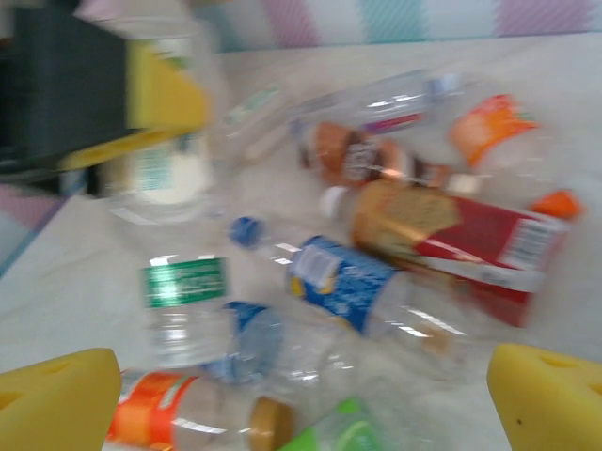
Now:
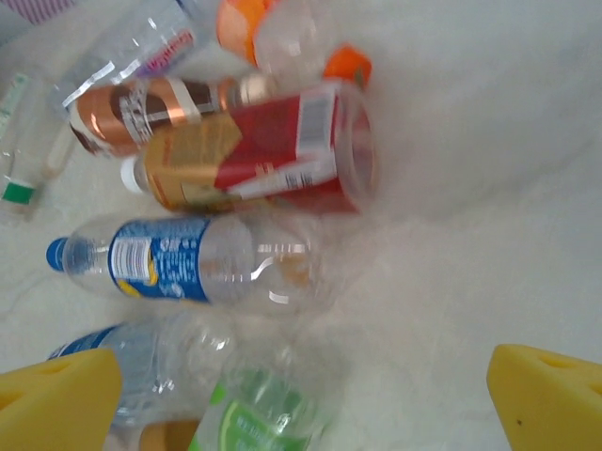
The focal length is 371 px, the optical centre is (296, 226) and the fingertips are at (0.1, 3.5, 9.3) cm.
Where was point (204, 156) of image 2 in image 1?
[416, 222]
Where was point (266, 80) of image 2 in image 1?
[480, 184]
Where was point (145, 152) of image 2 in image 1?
[361, 192]
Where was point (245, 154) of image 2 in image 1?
[455, 238]
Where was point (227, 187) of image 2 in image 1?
[425, 254]
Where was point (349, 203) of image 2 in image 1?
[521, 315]
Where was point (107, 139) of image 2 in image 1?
[327, 165]
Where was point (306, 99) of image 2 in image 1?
[527, 221]
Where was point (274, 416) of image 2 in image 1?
out of view
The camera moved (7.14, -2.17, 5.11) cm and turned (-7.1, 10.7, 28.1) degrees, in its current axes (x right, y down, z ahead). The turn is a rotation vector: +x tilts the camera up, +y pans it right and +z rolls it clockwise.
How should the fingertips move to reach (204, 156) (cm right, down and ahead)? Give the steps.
Same point in image 1: (416, 222)
Lens distortion: small
Corrected for the turn = (416, 222) rotated by (7.1, -10.7, -28.1) degrees = (321, 140)
Shift in x = 321 − 204 = 117 px
Pixels from centre = 321 − 296 = 25 px
Depth = (focal length × move right − pixels from centre × move ahead) ÷ shift = (371 × 7.14 − 25 × 5.11) ÷ 117 = (2648.94 − 127.75) ÷ 117 = 2521.19 ÷ 117 = 21.5 cm
Right of the camera = (x − centre x) × depth ÷ focal length = (204 − 296) × 21.5 ÷ 371 = -5.3 cm
Down from the camera = (y − centre y) × depth ÷ focal length = (156 − 226) × 21.5 ÷ 371 = -4.1 cm
From the fingertips = (right, down, depth) − fingertips = (-5.3, -4.1, 21.5) − (0.1, 3.5, 9.3) = (-5.4, -7.6, 12.2) cm
Between the fingers? no
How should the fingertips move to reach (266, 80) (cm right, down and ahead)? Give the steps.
Same point in image 1: (480, 184)
Lens distortion: small
Corrected for the turn = (480, 184) rotated by (7.1, -10.7, -28.1) degrees = (357, 79)
Shift in x = 357 − 266 = 91 px
Pixels from centre = 357 − 296 = 61 px
Depth = (focal length × move right − pixels from centre × move ahead) ÷ shift = (371 × 7.14 − 61 × 5.11) ÷ 91 = (2648.94 − 311.71) ÷ 91 = 2337.23 ÷ 91 = 25.7 cm
Right of the camera = (x − centre x) × depth ÷ focal length = (266 − 296) × 25.7 ÷ 371 = -2.1 cm
Down from the camera = (y − centre y) × depth ÷ focal length = (80 − 226) × 25.7 ÷ 371 = -10.1 cm
From the fingertips = (right, down, depth) − fingertips = (-2.1, -10.1, 25.7) − (0.1, 3.5, 9.3) = (-2.2, -13.6, 16.4) cm
Between the fingers? no
